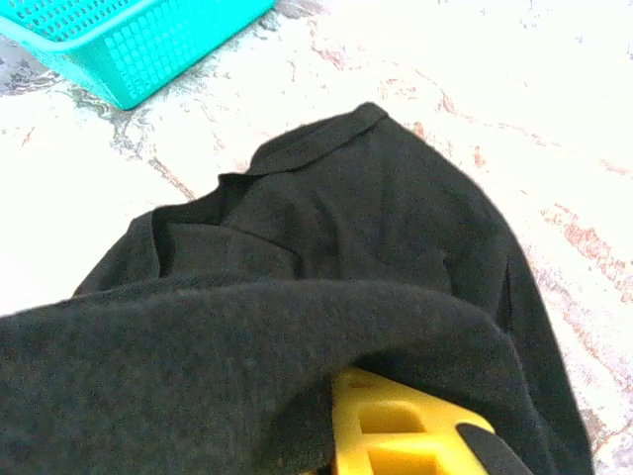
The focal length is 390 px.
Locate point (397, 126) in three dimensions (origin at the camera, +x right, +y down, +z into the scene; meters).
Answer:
(0.080, -0.112, 0.387)

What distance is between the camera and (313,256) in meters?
0.306

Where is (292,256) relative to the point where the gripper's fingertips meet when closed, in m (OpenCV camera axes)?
(-0.021, -0.021, 0.211)

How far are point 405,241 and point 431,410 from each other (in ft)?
0.804

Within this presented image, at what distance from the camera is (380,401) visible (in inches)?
2.82

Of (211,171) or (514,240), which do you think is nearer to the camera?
(514,240)

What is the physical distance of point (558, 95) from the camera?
1.316ft

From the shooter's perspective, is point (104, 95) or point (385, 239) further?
point (104, 95)

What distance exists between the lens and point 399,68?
1.484 feet

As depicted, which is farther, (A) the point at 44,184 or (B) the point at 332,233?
(A) the point at 44,184

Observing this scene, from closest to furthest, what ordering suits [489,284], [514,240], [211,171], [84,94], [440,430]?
1. [440,430]
2. [489,284]
3. [514,240]
4. [211,171]
5. [84,94]

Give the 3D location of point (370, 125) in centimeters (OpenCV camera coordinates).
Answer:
(5.2, -11.3, 38.5)

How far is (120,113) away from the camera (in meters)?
0.460

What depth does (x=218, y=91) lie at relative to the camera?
1.522ft

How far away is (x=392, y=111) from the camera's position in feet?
1.354

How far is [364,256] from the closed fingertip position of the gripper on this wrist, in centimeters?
20.9

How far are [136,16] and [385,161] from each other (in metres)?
0.288

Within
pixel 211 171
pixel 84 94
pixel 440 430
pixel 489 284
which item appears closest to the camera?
pixel 440 430

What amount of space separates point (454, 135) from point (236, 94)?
0.252m

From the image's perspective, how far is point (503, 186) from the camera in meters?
0.344

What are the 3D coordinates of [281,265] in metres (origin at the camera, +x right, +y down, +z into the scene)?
(-0.028, 0.021, 0.298)

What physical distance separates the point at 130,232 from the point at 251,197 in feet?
0.357

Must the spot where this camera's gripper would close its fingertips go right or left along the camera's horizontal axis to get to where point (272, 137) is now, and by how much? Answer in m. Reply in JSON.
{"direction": "left", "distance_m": 0.049}

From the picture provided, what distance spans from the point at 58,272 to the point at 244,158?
20.0cm

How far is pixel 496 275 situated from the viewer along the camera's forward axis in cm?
26.3

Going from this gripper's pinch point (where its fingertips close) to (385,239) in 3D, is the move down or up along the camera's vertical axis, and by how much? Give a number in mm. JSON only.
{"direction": "up", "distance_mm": 34}

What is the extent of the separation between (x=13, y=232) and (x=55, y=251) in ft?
0.202
